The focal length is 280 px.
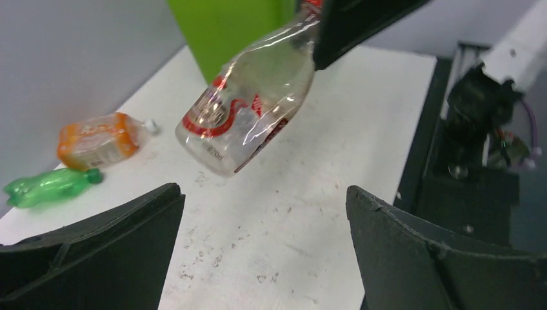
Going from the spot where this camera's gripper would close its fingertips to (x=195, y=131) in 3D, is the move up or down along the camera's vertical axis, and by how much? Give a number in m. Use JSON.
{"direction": "up", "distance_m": 0.035}

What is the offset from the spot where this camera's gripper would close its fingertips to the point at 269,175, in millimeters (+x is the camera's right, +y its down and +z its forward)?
(0, 16, 393)

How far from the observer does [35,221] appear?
1.824 feet

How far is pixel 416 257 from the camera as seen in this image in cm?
7.6

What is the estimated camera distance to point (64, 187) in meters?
0.56

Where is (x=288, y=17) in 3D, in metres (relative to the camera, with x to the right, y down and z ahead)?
(0.031, -0.261, 0.513)

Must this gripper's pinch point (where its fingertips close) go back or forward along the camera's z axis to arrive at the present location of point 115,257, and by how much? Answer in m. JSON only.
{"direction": "back", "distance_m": 0.063}

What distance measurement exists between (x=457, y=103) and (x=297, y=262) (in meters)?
0.36

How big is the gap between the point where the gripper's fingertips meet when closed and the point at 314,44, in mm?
101

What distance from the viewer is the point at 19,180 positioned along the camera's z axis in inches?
21.24

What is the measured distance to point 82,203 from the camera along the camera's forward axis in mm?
566

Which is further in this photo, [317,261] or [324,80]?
[324,80]

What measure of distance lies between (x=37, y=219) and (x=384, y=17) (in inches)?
27.57

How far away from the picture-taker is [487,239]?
413 millimetres

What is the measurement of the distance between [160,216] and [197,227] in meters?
0.40

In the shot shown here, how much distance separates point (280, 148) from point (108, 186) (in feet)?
1.21

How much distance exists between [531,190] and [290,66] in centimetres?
50.0

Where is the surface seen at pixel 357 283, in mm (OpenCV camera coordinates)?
(125, 183, 409)

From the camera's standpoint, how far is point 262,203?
0.51 metres

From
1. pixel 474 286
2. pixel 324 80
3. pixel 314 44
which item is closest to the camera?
pixel 474 286

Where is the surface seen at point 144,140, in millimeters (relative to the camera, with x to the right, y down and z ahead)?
(-294, -41, 641)

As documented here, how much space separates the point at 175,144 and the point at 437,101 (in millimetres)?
580

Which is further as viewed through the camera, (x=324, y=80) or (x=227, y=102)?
(x=324, y=80)

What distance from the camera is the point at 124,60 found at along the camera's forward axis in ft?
2.36

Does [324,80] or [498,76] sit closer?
[498,76]

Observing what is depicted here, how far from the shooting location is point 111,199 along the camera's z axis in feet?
1.84

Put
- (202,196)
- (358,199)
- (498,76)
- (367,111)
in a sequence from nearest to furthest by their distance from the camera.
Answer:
(358,199) → (498,76) → (202,196) → (367,111)
